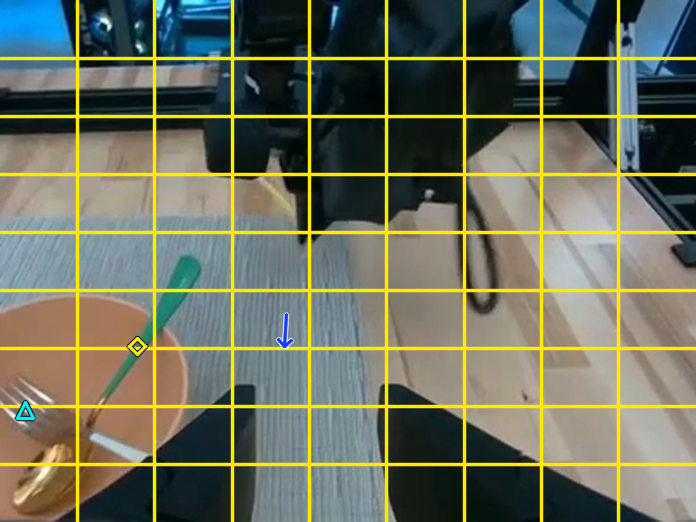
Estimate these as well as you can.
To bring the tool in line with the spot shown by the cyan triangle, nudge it left.
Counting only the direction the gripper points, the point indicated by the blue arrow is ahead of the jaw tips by 28.1 centimeters.
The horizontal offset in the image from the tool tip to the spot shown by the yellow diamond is 8.7 centimeters left.
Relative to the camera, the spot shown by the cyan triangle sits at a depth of 33.1 centimeters.
